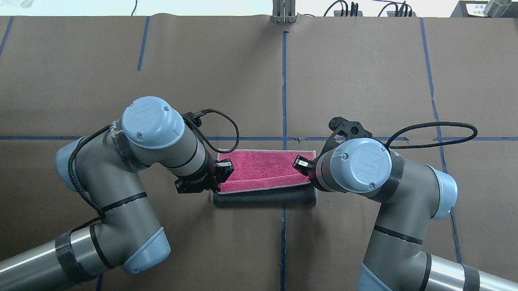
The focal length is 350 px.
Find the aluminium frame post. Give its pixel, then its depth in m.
(283, 11), 0.991 m
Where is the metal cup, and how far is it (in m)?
(496, 8), 1.077 m
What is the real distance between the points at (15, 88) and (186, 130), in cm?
71.3
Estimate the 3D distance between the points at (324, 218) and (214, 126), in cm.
36.5
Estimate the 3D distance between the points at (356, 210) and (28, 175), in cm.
79.6
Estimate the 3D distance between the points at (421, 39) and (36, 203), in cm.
109.4
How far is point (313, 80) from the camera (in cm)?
96.6
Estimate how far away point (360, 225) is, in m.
0.819
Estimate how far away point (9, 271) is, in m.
0.478
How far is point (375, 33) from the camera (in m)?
1.021
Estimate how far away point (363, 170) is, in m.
0.476
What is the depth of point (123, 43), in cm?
99.5
